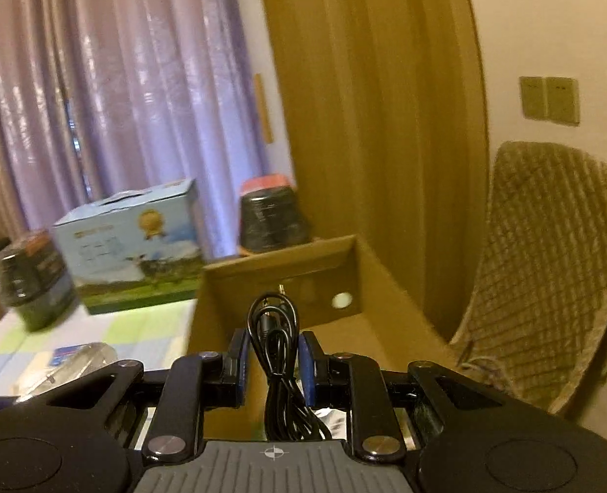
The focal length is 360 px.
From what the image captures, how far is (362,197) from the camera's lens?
81.8 centimetres

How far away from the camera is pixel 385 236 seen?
2.846 feet

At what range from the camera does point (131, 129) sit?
4.637 ft

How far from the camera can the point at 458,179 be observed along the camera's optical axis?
849mm

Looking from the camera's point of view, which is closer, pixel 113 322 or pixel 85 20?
pixel 113 322

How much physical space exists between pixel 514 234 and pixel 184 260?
673 mm

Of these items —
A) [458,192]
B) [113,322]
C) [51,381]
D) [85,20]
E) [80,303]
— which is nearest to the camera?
[51,381]

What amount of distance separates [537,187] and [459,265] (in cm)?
37.3

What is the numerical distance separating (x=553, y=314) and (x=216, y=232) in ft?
4.394

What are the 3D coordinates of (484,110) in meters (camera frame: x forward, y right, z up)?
(0.786, 0.453, 0.334)

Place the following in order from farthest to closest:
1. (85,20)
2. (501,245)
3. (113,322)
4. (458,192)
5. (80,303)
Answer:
(85,20) > (458,192) > (501,245) > (80,303) > (113,322)

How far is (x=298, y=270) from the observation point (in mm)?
493

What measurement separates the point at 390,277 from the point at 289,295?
0.172 m

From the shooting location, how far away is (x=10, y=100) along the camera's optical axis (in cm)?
119.7

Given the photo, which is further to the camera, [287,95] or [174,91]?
[174,91]

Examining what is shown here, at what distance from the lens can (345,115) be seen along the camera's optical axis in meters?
0.742

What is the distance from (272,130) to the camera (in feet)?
3.452

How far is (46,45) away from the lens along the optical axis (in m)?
1.139

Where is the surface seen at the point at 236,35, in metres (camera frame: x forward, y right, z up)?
(1.313, -0.261, 0.870)

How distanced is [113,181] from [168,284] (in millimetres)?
1055

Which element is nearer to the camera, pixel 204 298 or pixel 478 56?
pixel 204 298

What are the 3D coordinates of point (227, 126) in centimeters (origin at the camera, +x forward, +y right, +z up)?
(144.1, -30.9, 49.6)

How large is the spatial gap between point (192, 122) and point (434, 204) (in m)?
1.053
